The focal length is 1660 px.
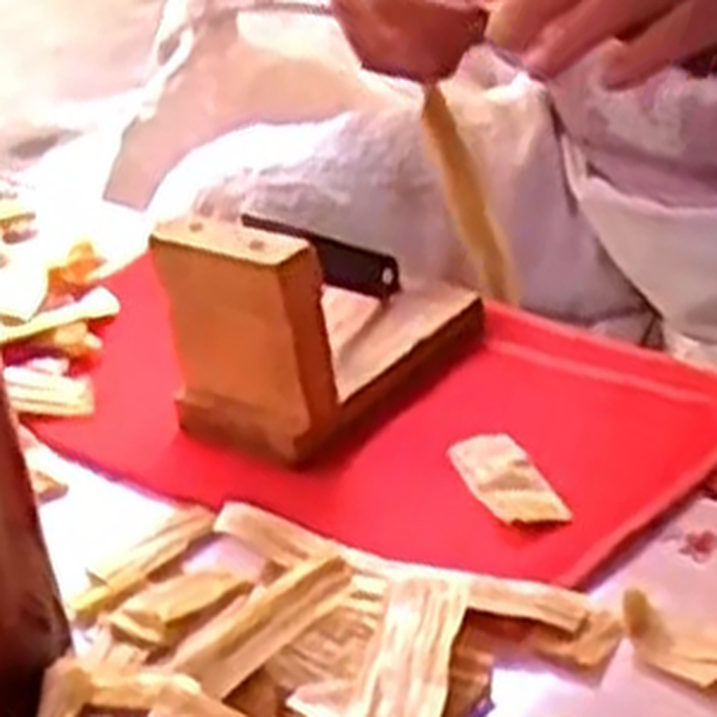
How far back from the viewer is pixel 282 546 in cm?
50.8

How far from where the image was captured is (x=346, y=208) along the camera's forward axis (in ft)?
2.677

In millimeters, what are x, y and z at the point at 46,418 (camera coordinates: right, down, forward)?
(-115, 22, 611)

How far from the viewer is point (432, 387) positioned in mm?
596

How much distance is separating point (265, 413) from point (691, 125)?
12.14 inches

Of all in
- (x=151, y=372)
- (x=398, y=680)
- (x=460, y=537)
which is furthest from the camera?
(x=151, y=372)

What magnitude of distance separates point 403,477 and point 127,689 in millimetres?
129

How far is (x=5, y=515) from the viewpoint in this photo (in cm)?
46.5

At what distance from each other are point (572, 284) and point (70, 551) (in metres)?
0.401

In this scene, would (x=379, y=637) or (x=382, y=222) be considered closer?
(x=379, y=637)

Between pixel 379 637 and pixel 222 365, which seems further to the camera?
pixel 222 365

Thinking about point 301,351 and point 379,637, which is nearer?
point 379,637

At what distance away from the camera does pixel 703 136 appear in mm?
784

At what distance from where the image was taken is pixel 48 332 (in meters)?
0.646

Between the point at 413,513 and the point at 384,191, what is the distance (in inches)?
12.81

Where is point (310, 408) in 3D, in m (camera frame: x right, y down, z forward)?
(-0.016, 0.017, 0.564)

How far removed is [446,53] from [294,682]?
300 millimetres

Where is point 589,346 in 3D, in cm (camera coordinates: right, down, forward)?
(8.4, -0.4, 60.7)

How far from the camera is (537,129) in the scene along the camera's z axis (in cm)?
88.2

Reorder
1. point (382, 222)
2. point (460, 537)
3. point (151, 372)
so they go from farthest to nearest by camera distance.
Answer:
point (382, 222) → point (151, 372) → point (460, 537)

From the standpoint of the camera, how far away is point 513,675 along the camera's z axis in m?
0.478

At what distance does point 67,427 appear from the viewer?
608 mm

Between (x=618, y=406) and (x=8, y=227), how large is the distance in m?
0.311
